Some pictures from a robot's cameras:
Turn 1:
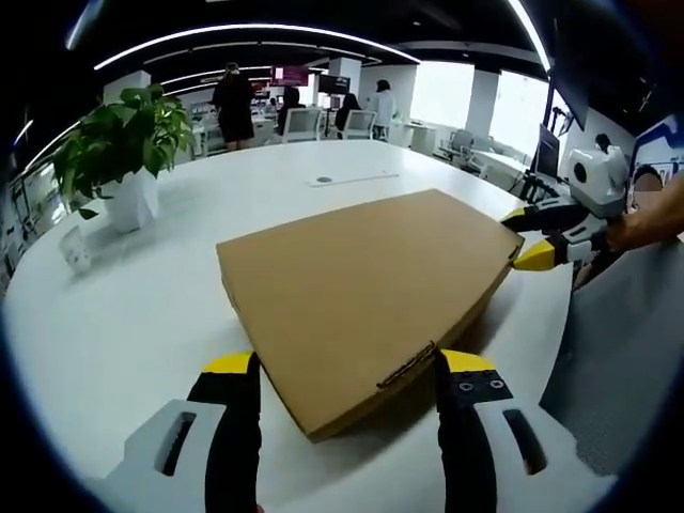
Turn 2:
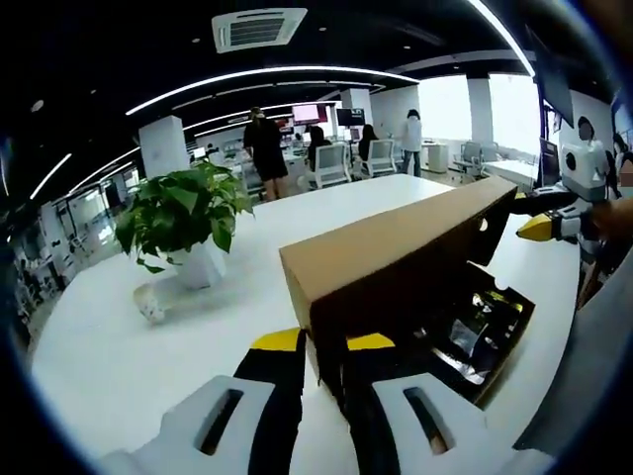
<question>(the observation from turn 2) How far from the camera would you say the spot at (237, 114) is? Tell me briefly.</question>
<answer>Estimated at 522.1cm.</answer>
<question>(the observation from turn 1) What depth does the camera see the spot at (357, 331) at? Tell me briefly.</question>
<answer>11.3cm or so.</answer>
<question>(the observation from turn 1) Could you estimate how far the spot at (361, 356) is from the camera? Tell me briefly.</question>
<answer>About 10.1cm.</answer>
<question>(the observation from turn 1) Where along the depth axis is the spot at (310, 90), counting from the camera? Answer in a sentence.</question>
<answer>It's about 395.7cm away.</answer>
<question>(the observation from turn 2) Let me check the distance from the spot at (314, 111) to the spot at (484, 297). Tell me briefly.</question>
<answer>roughly 361.1cm</answer>
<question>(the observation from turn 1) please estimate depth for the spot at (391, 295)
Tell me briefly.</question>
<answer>Roughly 13.5cm from the viewpoint.</answer>
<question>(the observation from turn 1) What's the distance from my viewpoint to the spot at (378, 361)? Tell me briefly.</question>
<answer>Estimated at 10.0cm.</answer>
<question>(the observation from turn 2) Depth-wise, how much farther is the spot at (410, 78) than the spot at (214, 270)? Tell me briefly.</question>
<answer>About 369.6cm.</answer>
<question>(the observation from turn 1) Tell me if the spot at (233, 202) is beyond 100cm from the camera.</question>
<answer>no</answer>
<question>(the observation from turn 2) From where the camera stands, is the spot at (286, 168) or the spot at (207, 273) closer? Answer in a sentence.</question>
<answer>The nearer one is the spot at (207, 273).</answer>
